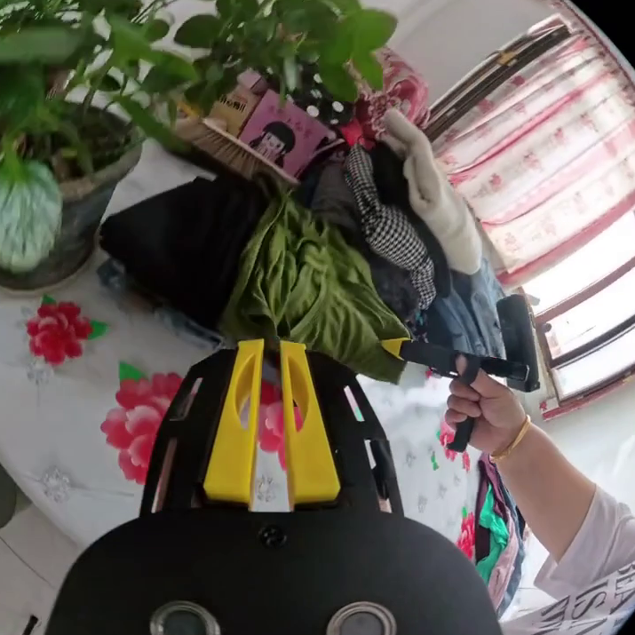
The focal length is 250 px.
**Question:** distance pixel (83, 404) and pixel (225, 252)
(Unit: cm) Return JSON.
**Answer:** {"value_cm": 21.8}

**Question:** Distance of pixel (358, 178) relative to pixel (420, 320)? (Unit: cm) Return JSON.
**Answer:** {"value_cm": 43.6}

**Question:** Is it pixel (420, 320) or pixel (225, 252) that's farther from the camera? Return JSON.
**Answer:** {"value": "pixel (420, 320)"}

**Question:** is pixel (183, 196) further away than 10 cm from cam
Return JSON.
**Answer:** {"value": true}

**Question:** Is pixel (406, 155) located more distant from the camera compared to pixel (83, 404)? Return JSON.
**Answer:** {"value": true}

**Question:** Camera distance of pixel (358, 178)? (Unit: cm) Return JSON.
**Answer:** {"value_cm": 49.5}

